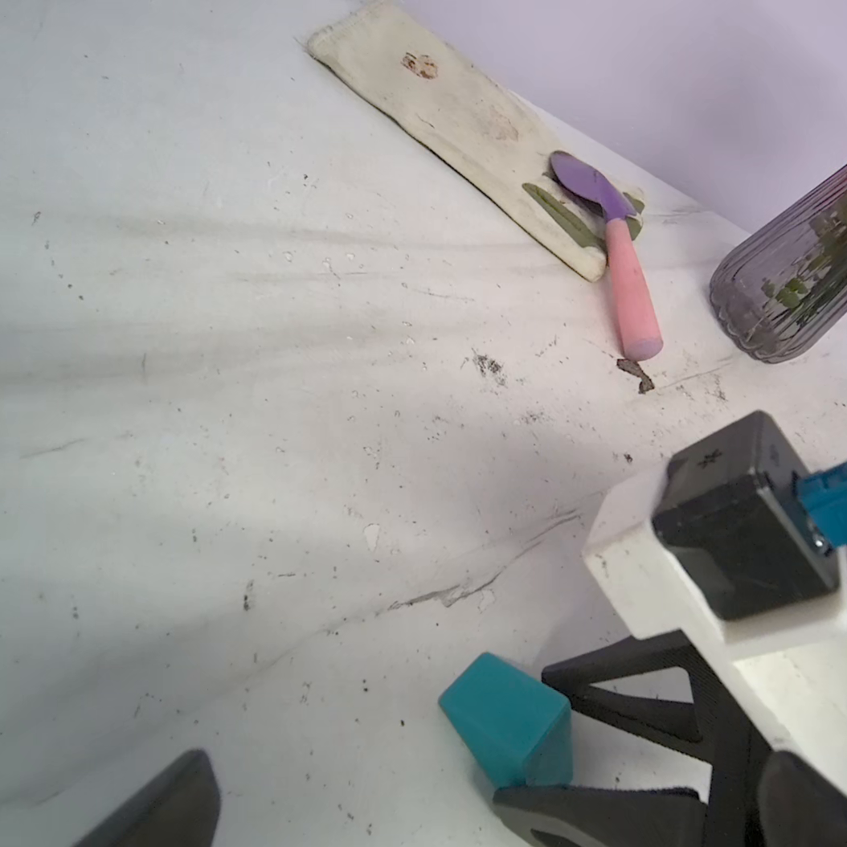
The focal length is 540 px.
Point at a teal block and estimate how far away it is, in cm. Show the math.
Position in the image: (511, 718)
Edges: (473, 755), (561, 693)
Size in pixels = √((561 - 473)² + (755 - 693)²) = 108 px
Physical size ≈ 3.8 cm
Distance from the camera = focal length · physical size / size in pixels = 540 · 3.8 / 108 = 19.0 cm
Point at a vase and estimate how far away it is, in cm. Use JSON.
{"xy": [811, 263], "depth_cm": 43.0}
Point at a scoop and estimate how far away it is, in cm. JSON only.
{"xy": [581, 178], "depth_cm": 41.1}
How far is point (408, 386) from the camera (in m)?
0.269
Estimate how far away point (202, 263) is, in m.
0.244
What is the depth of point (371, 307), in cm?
28.1
